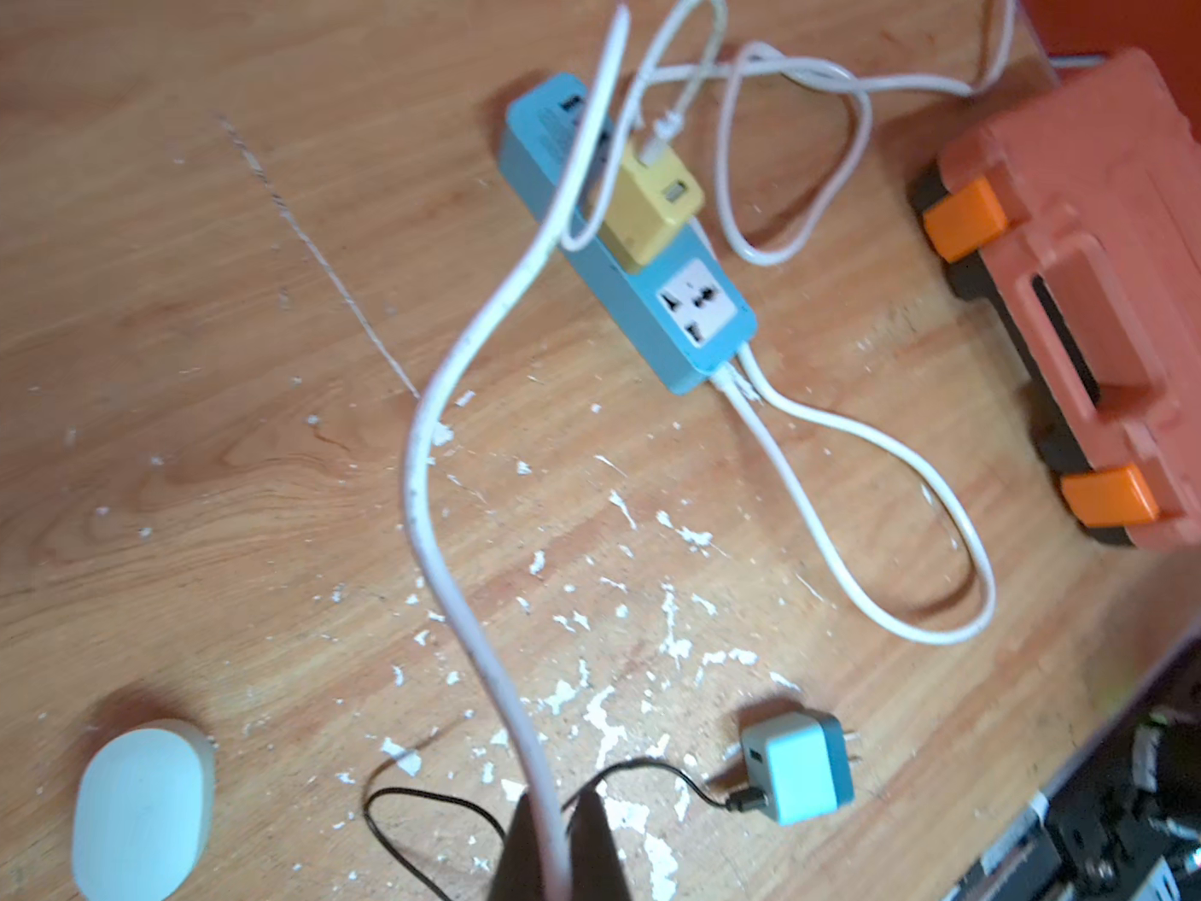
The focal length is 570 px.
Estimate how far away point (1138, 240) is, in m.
0.357
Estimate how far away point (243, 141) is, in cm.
27.4
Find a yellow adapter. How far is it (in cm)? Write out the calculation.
Position in the image: (658, 197)
Endpoints: (616, 177), (675, 236)
Span in pixels = sqrt((675 - 616)^2 + (236 - 177)^2) = 83 px
Physical span ≈ 3.5 cm
Depth = focal length * physical span / span in pixels = 570 * 3.5 / 83 = 24.0 cm
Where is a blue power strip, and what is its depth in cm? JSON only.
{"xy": [680, 311], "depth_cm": 29.1}
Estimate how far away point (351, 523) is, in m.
0.265
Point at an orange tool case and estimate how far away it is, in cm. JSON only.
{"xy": [1079, 219], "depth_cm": 34.6}
